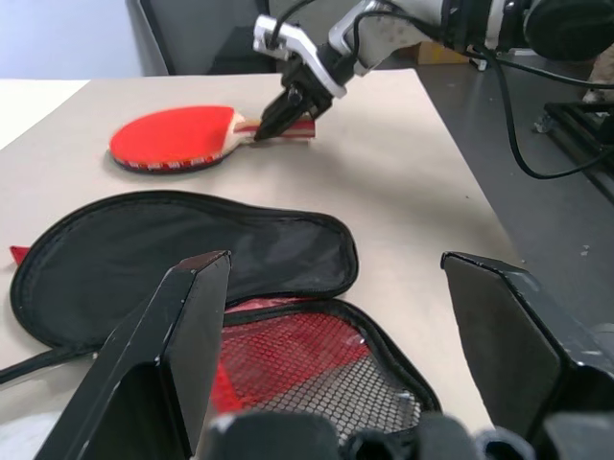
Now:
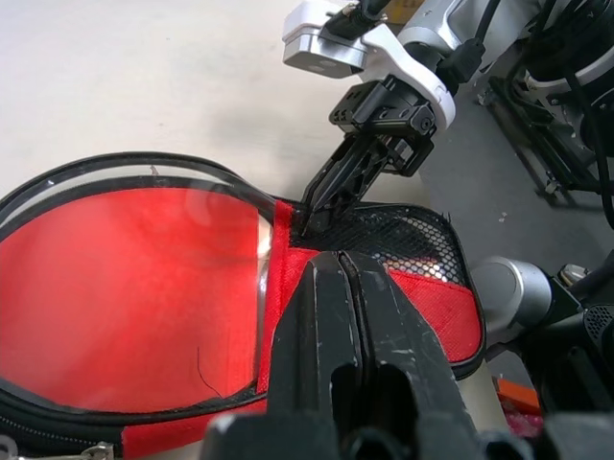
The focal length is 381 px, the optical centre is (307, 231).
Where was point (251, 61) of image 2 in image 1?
hidden
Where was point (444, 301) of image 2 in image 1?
hidden
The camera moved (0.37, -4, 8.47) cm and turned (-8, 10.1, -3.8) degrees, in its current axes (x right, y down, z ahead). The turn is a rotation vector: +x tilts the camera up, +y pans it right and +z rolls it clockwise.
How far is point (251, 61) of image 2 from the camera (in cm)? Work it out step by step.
Match in image 1: hidden, so can't triangulate
Estimated depth ~ 40.4 cm
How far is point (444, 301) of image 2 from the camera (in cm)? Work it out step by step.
Match in image 1: hidden, so can't triangulate
Estimated depth ~ 23.6 cm
